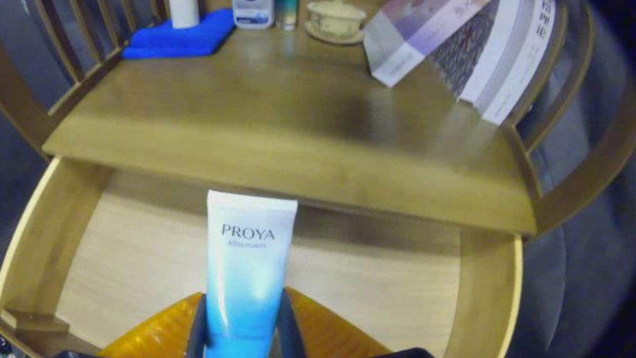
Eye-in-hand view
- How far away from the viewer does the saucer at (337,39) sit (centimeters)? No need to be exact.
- 34 cm
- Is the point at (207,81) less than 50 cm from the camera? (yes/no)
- Yes
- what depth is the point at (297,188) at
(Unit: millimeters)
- 201 mm
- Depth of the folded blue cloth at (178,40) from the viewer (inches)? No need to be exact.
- 11 in
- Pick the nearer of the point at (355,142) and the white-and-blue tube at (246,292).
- The white-and-blue tube at (246,292)
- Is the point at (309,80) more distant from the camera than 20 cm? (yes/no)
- Yes
